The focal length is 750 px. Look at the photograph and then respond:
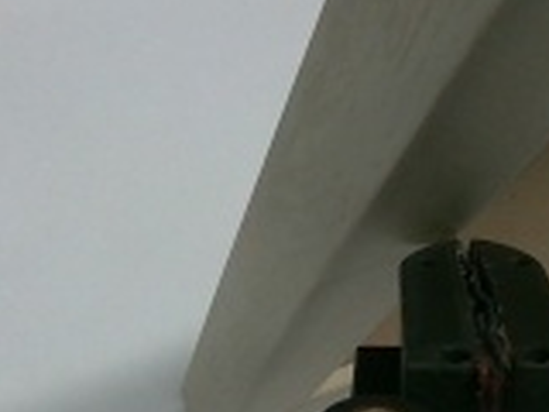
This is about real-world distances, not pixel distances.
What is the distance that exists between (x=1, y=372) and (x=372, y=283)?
0.112 metres

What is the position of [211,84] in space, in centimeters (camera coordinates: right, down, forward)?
(-2.2, -4.5, 29.4)

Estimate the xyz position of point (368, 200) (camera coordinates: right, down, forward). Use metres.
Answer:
(0.012, -0.001, 0.095)

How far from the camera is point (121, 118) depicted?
0.274 meters

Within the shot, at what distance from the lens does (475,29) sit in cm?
7.3

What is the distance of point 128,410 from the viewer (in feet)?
0.629

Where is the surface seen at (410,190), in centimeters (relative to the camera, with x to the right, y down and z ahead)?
(1.8, -0.2, 9.5)

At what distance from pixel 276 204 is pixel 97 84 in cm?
18.4

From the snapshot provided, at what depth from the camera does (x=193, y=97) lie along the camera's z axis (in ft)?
0.941

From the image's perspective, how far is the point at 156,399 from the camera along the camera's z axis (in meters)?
0.194

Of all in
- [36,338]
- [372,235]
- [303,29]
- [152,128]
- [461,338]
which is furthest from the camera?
[303,29]

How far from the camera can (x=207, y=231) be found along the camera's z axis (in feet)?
0.785

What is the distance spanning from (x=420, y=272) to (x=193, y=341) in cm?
12.0

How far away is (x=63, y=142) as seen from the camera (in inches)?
10.33

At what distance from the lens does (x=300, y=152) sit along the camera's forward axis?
10.6 centimetres

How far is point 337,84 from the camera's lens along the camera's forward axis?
94mm

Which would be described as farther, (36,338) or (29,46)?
(29,46)

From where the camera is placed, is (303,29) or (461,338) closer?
(461,338)

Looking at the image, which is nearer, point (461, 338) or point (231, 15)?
point (461, 338)

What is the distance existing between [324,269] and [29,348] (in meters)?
0.119

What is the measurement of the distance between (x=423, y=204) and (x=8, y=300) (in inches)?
5.83

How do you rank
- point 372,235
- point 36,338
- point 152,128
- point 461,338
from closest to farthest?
point 461,338 → point 372,235 → point 36,338 → point 152,128

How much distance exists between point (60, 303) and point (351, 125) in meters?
0.143
